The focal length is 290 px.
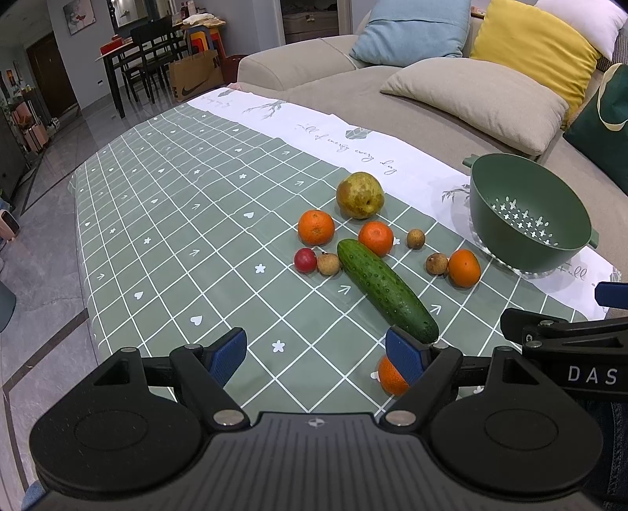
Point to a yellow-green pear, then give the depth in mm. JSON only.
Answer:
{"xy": [360, 195], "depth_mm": 351}

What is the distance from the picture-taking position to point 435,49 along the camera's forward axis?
73.9 cm

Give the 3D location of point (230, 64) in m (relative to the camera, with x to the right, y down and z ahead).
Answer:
(-0.708, -1.643, 1.950)

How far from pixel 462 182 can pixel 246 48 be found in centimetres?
252.3

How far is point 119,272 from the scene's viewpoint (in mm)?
372

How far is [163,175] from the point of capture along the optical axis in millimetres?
523

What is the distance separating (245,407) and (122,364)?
0.204 metres

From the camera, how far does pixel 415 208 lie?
40.2 centimetres

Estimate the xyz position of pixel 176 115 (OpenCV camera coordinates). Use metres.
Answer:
(-0.431, -0.452, 0.746)

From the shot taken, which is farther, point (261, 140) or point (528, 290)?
point (261, 140)

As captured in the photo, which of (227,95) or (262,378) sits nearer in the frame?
(262,378)

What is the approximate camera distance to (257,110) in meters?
0.674

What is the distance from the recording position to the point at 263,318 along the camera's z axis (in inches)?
12.29

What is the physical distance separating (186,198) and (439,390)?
0.491 m

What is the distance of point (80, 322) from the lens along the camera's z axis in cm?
85.2

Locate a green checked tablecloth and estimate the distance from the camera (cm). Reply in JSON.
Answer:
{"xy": [177, 220], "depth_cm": 42.8}

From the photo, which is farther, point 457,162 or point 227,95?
point 227,95

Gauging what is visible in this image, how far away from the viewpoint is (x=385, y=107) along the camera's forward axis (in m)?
0.618

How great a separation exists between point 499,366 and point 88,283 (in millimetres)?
511
